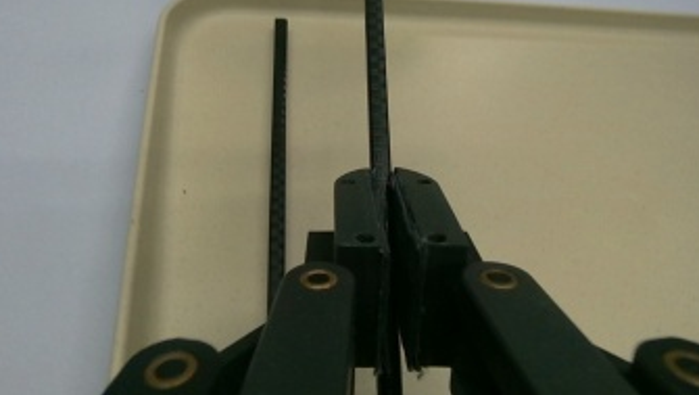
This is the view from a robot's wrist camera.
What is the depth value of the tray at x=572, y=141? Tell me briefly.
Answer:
From the viewpoint of this photo, the tray at x=572, y=141 is 20.5 centimetres away.
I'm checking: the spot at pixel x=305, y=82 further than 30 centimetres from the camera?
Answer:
no
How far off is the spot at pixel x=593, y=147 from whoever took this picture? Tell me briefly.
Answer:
The spot at pixel x=593, y=147 is at a depth of 20.4 centimetres.
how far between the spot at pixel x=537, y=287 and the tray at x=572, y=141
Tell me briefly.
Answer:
From the spot at pixel x=537, y=287 to the tray at x=572, y=141 it is 15.9 centimetres.
